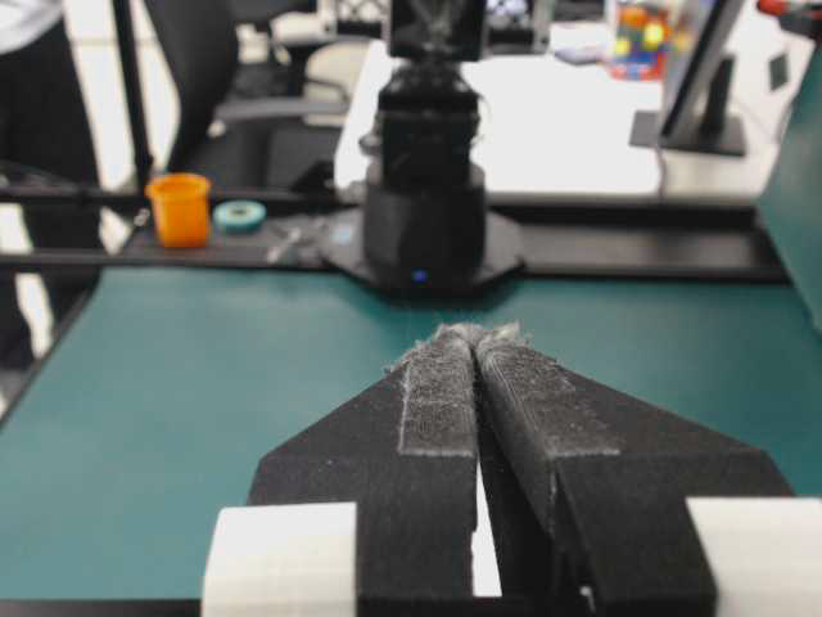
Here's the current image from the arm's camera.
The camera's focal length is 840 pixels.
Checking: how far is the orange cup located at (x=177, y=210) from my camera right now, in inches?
roughly 31.8 in
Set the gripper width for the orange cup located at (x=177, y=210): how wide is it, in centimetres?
roughly 5.5 cm
